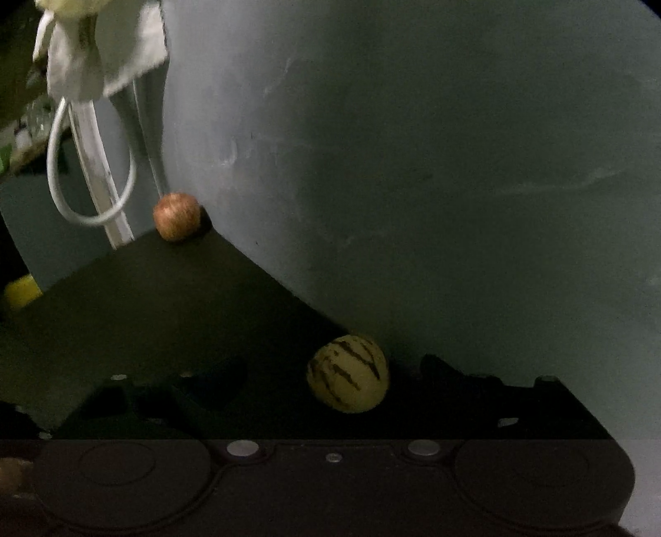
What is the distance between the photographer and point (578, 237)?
89 millimetres

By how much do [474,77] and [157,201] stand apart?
69.3cm

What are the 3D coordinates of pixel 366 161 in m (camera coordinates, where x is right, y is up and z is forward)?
(0.016, 0.065, 0.152)

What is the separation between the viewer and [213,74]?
212 millimetres

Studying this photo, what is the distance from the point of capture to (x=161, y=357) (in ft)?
0.752

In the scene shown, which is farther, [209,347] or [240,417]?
[209,347]

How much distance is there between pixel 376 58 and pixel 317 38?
0.140ft

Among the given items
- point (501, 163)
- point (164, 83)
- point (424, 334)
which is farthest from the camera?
point (164, 83)

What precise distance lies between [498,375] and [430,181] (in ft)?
0.366

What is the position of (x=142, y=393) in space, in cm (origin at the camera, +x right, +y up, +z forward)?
(-5.8, -3.3, 7.5)

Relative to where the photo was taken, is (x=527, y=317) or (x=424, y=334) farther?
(x=424, y=334)

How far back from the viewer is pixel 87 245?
816 millimetres

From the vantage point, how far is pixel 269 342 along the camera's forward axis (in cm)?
24.5

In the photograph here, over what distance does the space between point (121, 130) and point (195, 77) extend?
1.234ft

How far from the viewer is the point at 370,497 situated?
1.68 inches

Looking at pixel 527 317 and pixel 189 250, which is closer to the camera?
pixel 527 317

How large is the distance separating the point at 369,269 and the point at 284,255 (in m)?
0.101

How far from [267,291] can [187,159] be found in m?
0.221

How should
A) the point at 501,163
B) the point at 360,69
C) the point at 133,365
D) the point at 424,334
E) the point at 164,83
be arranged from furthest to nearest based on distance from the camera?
the point at 164,83
the point at 133,365
the point at 424,334
the point at 360,69
the point at 501,163

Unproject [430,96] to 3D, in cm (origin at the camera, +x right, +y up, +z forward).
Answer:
(4.0, 7.9, 10.7)

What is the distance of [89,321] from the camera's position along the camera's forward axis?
0.256 meters

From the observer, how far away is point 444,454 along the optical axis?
0.173ft

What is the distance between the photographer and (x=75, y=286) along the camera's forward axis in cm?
30.0
